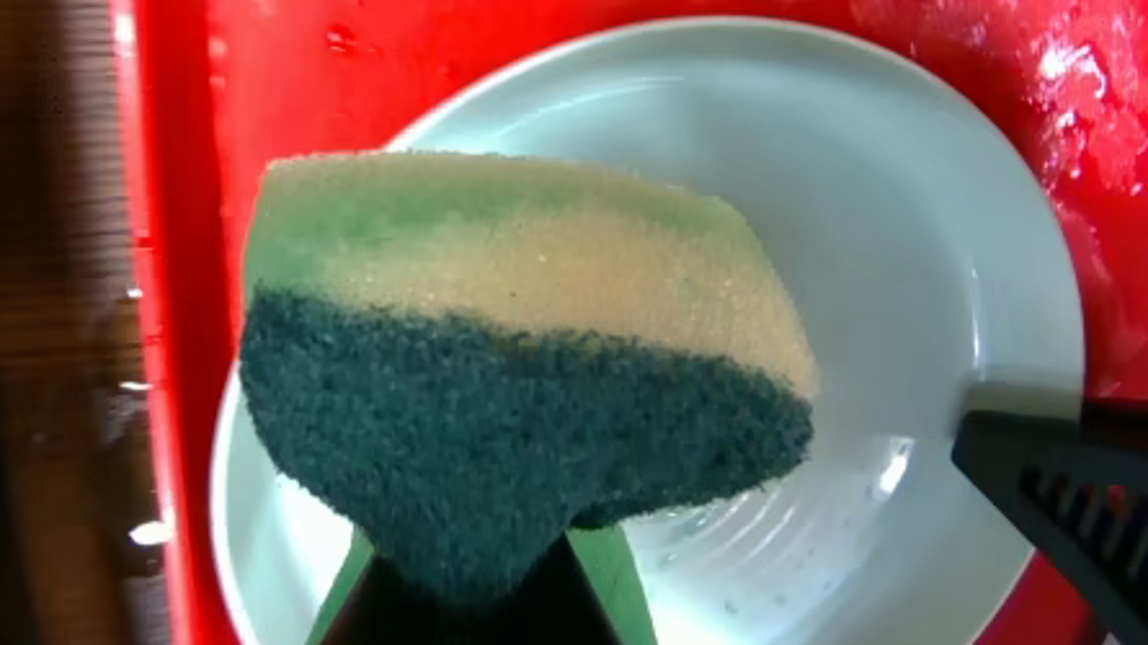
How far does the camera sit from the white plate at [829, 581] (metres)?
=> Estimated at 0.207 m.
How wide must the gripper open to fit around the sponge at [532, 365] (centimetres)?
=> About 5.4 cm, judging by the image.
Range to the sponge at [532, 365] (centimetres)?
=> Its depth is about 7.1 cm.
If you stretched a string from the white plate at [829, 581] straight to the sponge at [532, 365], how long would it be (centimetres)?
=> Close to 17.5 cm.
